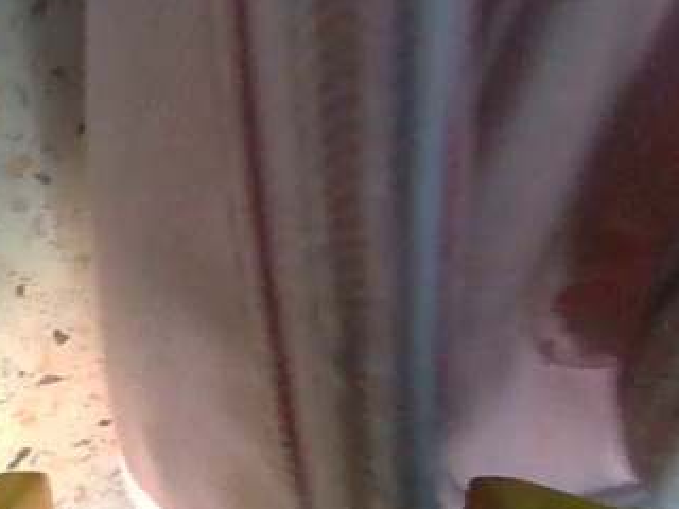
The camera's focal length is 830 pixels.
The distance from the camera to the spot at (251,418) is 0.083m.
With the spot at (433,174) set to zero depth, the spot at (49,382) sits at 0.052m.
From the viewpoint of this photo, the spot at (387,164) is 0.064m away.
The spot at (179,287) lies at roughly 0.084m from the camera.
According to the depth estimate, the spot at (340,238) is 0.067m from the camera.
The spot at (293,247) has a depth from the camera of 0.069m.
